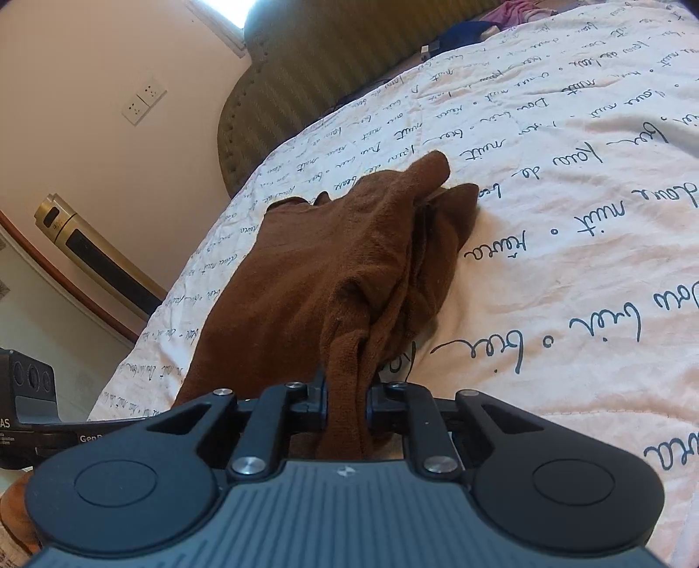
> What distance separates the olive headboard at [315, 53] from the camera? A rough figure will do.
97 centimeters
> Which is the closer of the two, pixel [457, 142] or pixel [309, 79]?
pixel [457, 142]
> How much distance separates the camera from pixel [116, 195]? A rough figure will do.
97 centimeters
> Estimate the camera's range to pixel [321, 194]. A rough figure will do.
38 centimeters
> Which of these two is further from the camera: pixel [365, 287], pixel [157, 209]?
pixel [157, 209]
> What's the distance to pixel [237, 129] from the camera position? A rough figure will do.
102 centimeters
> In the actual world, pixel [321, 194] is how far from the olive headboard at [315, 53]? A rough figure will do.
96 centimeters
